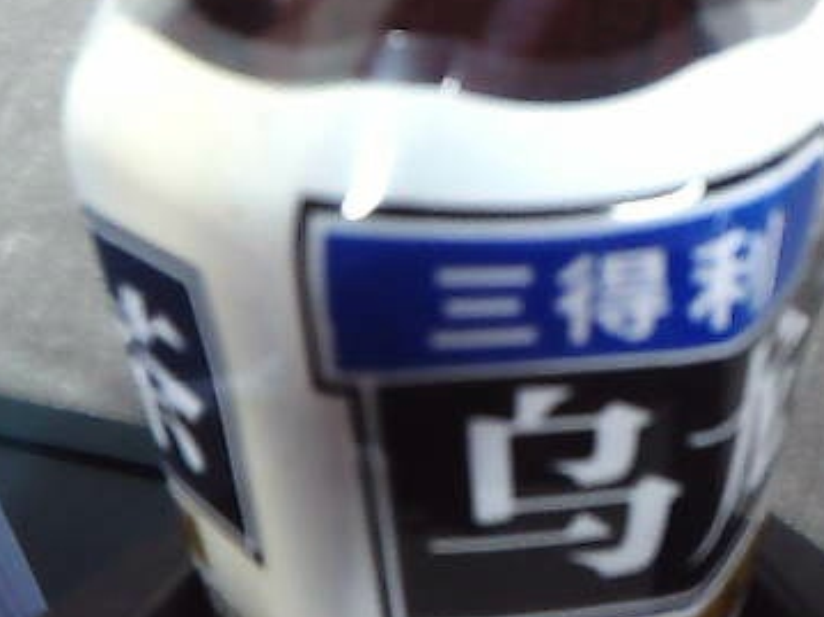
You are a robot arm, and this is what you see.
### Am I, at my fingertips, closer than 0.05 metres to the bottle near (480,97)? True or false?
False

